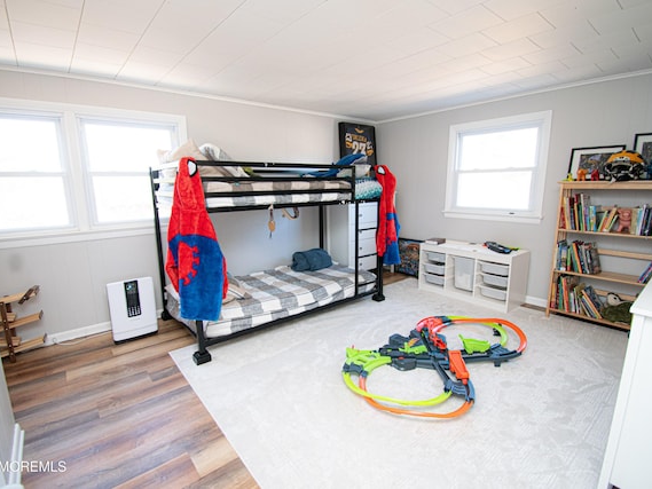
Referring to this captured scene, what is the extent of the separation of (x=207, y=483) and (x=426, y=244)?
11.6 feet

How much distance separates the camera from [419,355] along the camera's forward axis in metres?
2.60

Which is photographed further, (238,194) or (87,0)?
(238,194)

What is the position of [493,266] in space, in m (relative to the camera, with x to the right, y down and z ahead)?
(1.90, 0.25, 3.73)

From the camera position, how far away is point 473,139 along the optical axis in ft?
14.0

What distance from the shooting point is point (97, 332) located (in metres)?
3.17

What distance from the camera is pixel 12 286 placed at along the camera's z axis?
274 centimetres

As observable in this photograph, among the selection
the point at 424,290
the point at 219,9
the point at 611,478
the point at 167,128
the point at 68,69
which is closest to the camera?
the point at 611,478

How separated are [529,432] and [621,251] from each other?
2.34 m

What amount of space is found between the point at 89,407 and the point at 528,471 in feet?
8.75

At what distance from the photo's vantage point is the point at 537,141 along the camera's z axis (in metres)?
3.69

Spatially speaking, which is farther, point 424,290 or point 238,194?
point 424,290

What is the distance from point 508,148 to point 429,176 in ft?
3.44

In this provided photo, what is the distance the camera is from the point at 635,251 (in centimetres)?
316

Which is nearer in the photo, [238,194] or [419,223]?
[238,194]

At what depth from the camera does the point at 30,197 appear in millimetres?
2818

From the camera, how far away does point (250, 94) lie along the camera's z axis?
3551 millimetres

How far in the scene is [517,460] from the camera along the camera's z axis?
173 centimetres

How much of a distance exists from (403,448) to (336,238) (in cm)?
302

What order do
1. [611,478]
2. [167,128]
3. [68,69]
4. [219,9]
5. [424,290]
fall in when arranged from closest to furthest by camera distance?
[611,478] < [219,9] < [68,69] < [167,128] < [424,290]

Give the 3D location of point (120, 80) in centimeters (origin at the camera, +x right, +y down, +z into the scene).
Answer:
(-193, -154, 299)

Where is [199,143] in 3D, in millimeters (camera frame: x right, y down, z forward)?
(-1423, -1136, 3611)

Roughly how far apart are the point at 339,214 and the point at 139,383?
2942 millimetres
